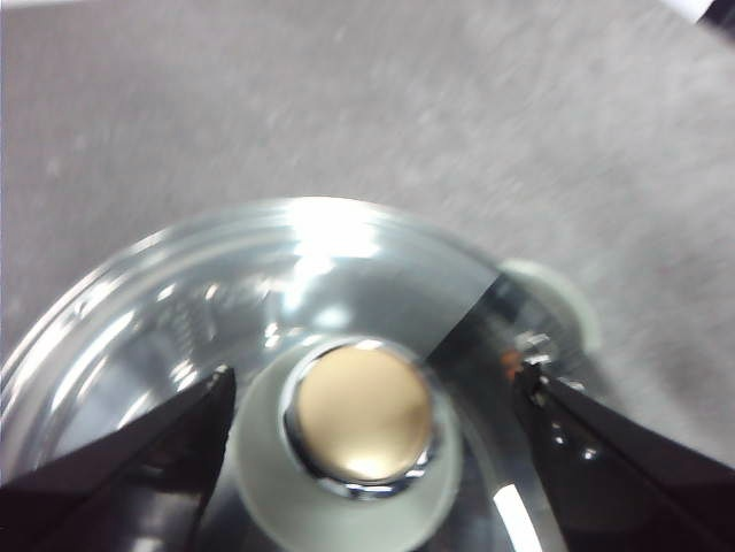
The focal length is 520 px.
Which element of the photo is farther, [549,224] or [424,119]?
[424,119]

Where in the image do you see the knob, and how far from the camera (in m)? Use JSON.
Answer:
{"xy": [358, 430], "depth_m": 0.140}

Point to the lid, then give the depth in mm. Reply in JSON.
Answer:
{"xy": [231, 299], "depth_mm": 237}

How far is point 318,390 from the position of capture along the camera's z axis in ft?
0.475

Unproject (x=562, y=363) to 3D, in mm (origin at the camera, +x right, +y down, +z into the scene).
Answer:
(86, 40, 242)

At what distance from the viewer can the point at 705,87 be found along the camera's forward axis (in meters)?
0.657

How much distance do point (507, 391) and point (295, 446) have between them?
0.155m

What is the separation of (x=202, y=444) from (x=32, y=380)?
4.64 inches

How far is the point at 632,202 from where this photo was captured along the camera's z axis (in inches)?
20.01

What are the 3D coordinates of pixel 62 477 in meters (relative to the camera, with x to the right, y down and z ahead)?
(-0.048, 0.031, 0.080)

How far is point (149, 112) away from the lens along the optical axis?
1.477 ft

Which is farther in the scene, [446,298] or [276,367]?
[446,298]

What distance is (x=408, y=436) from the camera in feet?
0.463

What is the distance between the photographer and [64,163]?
0.403 metres

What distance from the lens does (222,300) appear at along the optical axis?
235 millimetres

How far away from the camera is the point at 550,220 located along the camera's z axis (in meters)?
0.474

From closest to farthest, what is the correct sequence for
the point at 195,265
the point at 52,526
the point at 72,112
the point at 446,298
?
the point at 52,526, the point at 195,265, the point at 446,298, the point at 72,112

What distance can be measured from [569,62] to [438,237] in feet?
1.602

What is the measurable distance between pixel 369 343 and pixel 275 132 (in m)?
0.355
